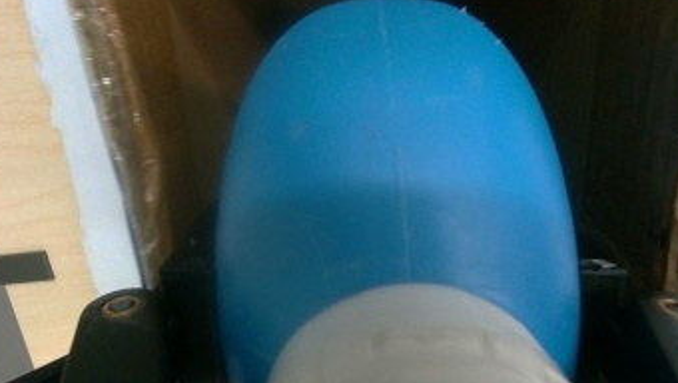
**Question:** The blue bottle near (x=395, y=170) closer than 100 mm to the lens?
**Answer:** yes

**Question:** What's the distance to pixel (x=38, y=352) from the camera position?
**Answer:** 306 mm

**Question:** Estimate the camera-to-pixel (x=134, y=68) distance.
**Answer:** 75 mm

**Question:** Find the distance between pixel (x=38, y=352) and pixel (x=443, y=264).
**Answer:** 353 mm

